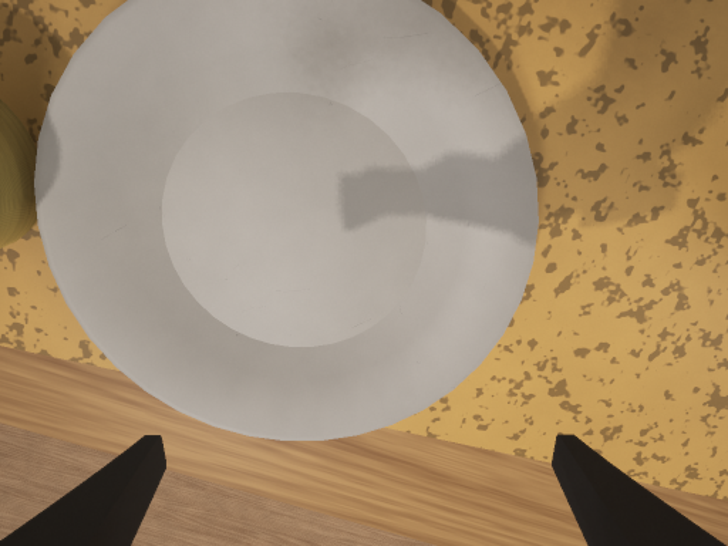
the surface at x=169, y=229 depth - 9 inches
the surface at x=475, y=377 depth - 11 inches
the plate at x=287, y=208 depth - 9 inches
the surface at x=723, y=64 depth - 8 inches
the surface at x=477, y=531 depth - 12 inches
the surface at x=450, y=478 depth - 12 inches
